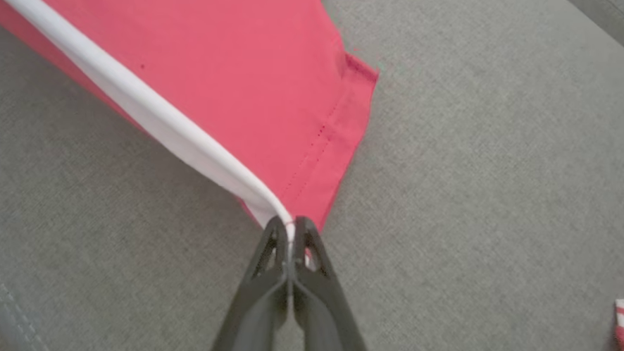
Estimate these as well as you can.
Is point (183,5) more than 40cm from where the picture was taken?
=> nope
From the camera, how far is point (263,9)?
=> around 27.4cm
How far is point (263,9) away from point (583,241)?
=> around 26.3cm
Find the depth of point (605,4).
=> around 45.1cm
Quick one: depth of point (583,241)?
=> around 20.4cm
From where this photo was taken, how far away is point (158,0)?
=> around 25.5cm
